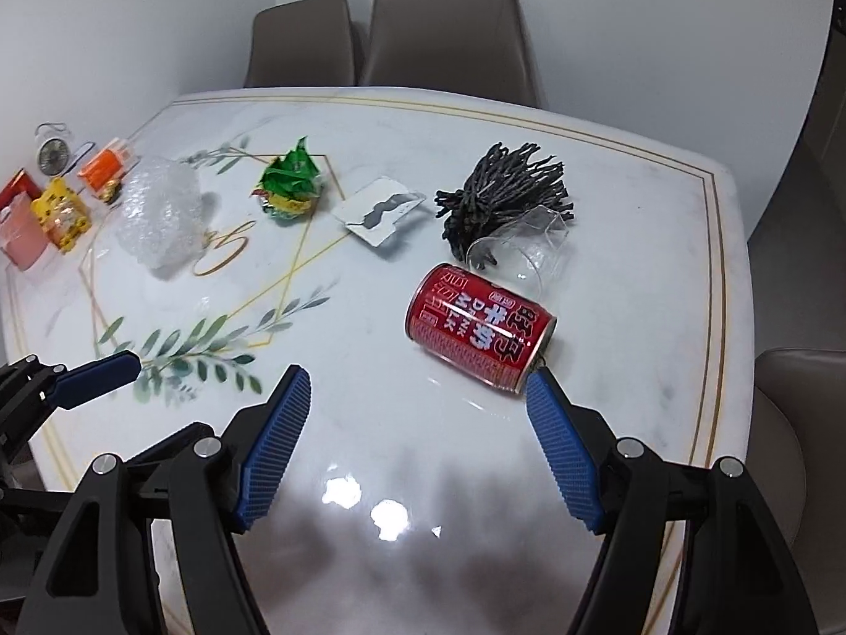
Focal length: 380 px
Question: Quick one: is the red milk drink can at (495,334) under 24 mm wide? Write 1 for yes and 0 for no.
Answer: 0

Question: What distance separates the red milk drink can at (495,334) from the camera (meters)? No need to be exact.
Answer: roughly 0.23 m

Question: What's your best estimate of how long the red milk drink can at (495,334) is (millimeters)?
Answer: roughly 91 mm

